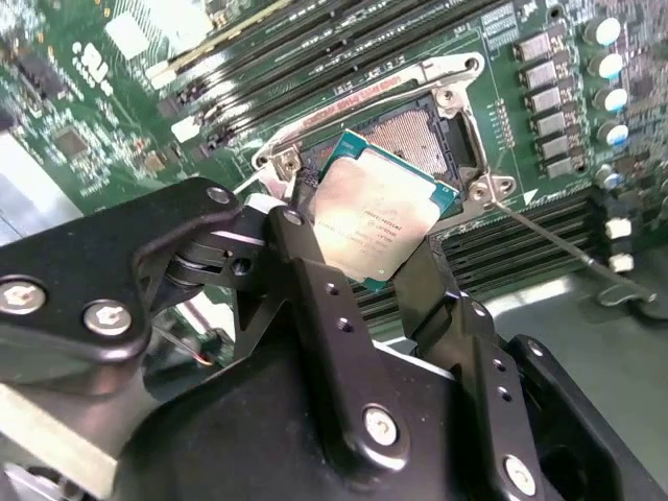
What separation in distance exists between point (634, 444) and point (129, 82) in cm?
23.7

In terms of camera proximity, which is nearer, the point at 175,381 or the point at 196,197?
the point at 196,197

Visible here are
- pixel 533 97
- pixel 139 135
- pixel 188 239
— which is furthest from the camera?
pixel 139 135

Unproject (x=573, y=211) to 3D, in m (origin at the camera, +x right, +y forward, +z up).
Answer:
(0.110, 0.188, 0.016)

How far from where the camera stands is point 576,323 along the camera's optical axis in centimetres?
19.5

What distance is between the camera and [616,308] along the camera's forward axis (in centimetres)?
19.1

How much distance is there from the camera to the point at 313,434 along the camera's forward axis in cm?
6.3

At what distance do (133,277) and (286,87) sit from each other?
0.115 m

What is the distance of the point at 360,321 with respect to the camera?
8.3 centimetres

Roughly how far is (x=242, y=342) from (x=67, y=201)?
0.151 meters

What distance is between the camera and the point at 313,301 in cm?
8.1

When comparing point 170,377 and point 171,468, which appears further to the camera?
point 170,377

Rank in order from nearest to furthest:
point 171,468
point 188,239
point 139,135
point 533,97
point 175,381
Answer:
point 171,468 → point 188,239 → point 533,97 → point 139,135 → point 175,381

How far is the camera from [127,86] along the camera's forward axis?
16.8cm

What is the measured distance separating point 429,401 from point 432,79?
0.125 meters

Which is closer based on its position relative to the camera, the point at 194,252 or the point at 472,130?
the point at 194,252

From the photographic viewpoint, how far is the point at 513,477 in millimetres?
66

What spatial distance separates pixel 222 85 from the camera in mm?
161

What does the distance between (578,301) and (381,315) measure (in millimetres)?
99

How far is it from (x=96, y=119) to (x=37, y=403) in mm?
155

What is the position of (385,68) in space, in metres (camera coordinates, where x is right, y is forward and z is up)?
(0.020, 0.159, 0.069)

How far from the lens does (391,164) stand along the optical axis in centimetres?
14.0

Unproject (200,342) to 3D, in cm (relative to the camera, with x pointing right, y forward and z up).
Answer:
(-8.0, 24.9, -5.8)
